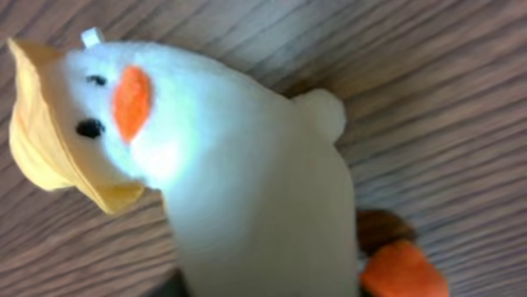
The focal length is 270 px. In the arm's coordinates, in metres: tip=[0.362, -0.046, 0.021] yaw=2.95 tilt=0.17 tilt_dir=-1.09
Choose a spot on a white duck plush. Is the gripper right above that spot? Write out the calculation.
White duck plush: at (140, 116)
Going straight down, the gripper lands at: (268, 202)
Gap right in the image ≈ -0.025 m
Gap up in the image ≈ 0.050 m
Image right, in the arm's axes = (cos(yaw), sin(yaw)) = (cos(2.95), sin(2.95)) = (-0.982, 0.190)
Image up, in the arm's axes = (-sin(yaw), cos(yaw)) = (-0.190, -0.982)
Move = gap right × image right + gap up × image up = -0.025 × (-0.982, 0.190) + 0.050 × (-0.190, -0.982) = (0.015, -0.054) m
Target = tip + move = (0.362, -0.046) + (0.015, -0.054) = (0.377, -0.100) m
Distance to move = √(0.015² + (-0.054)²) = 0.056 m
Lined up (within 0.02 m)? 0.056 ≥ 0.02, so no
